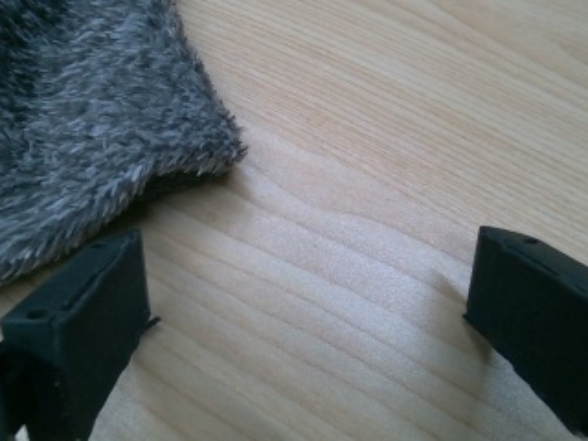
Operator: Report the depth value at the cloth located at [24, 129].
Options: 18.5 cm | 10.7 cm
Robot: 10.7 cm
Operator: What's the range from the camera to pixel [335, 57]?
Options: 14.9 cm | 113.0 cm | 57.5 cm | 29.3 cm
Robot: 14.9 cm
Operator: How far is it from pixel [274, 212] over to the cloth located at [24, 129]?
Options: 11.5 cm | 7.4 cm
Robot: 7.4 cm
